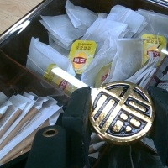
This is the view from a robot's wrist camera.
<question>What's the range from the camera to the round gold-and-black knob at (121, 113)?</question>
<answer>3.4 inches.</answer>
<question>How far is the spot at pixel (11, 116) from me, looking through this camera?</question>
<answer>6.2 inches or so.</answer>
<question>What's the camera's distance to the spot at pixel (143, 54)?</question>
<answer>6.1 inches from the camera.</answer>
